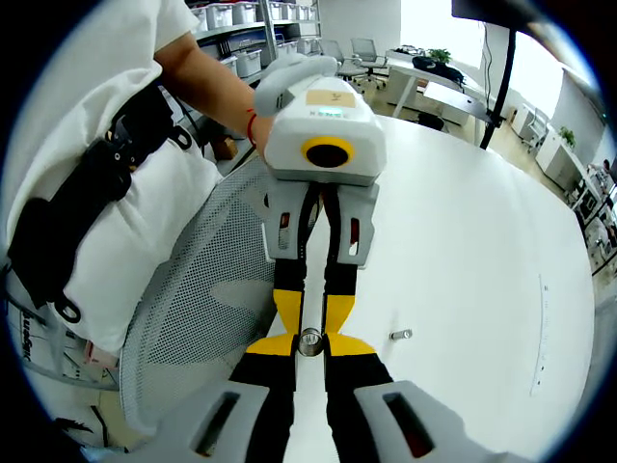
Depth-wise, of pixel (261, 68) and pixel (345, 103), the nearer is pixel (345, 103).
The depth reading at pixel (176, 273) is 0.205 meters.
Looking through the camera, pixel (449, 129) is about 1.939 meters away.
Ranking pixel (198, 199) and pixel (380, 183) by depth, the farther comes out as pixel (380, 183).
